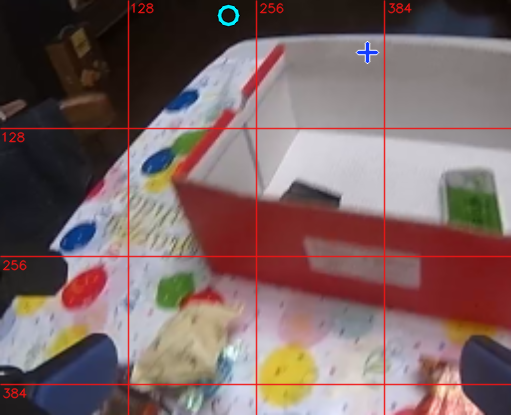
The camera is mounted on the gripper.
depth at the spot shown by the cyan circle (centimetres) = 273
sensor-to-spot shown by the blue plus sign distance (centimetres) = 47
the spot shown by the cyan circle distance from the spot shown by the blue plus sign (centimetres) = 243
